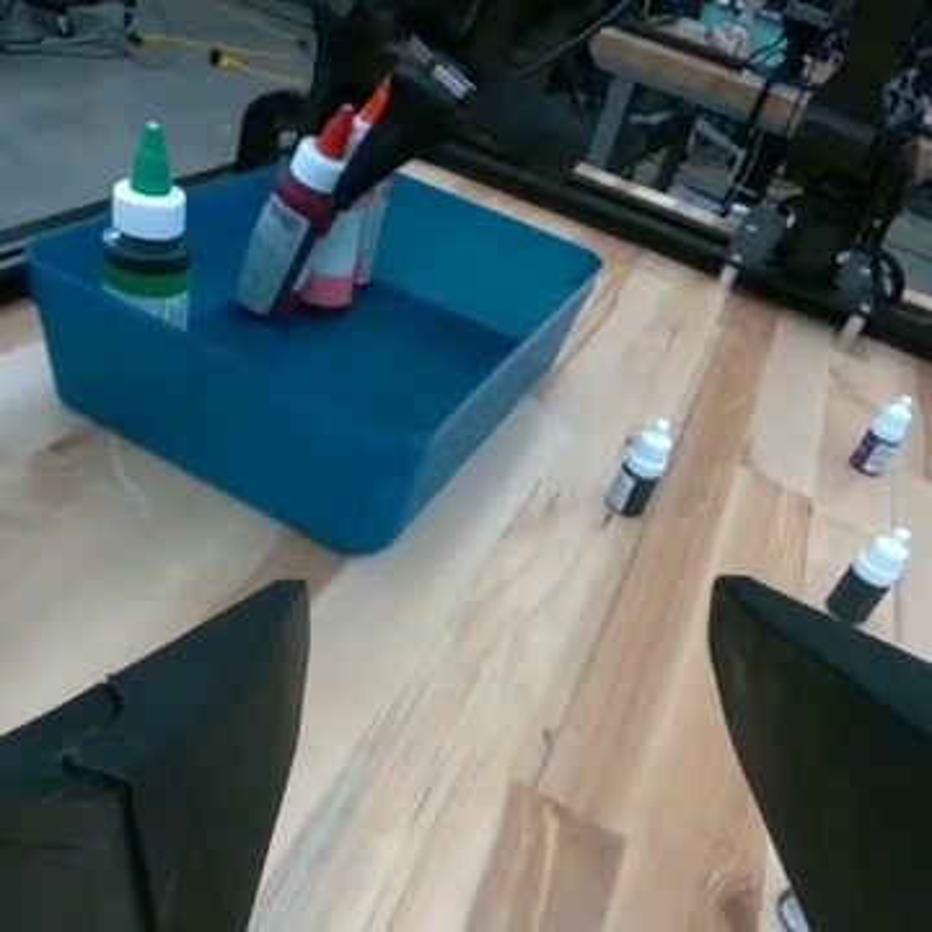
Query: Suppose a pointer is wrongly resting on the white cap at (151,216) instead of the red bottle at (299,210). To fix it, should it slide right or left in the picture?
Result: right
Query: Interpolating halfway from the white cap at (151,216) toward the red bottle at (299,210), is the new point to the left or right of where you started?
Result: right
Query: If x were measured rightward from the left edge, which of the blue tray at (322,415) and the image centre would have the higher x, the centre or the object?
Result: the centre
